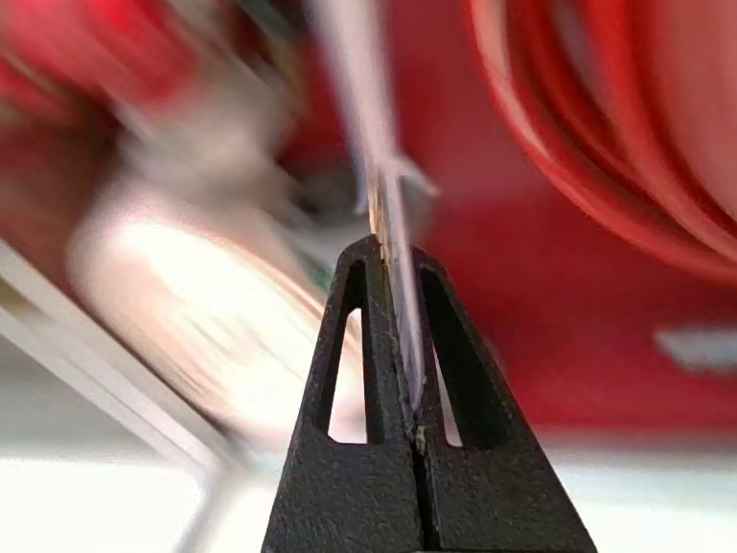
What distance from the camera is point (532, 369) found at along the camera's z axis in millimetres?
596

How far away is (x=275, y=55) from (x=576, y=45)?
0.17 metres

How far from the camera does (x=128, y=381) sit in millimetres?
522

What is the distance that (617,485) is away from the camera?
46.0cm

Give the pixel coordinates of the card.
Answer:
[354,45]

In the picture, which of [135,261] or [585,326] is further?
[585,326]

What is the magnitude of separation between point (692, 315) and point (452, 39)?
1.020 feet

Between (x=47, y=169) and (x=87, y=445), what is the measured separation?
0.40 m

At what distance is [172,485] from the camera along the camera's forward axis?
70.6 centimetres

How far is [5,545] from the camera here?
0.75m

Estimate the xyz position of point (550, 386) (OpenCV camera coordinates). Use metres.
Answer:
(0.165, 0.100, 0.578)

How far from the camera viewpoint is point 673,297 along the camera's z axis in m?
0.53

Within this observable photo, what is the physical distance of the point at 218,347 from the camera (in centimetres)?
52.0

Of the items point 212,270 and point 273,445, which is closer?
point 212,270

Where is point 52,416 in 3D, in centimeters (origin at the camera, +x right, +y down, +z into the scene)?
(-34.9, 15.4, 66.9)

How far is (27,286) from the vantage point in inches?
16.75

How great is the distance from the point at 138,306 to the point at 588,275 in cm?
37.6

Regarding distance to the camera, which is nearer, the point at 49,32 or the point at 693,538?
the point at 49,32
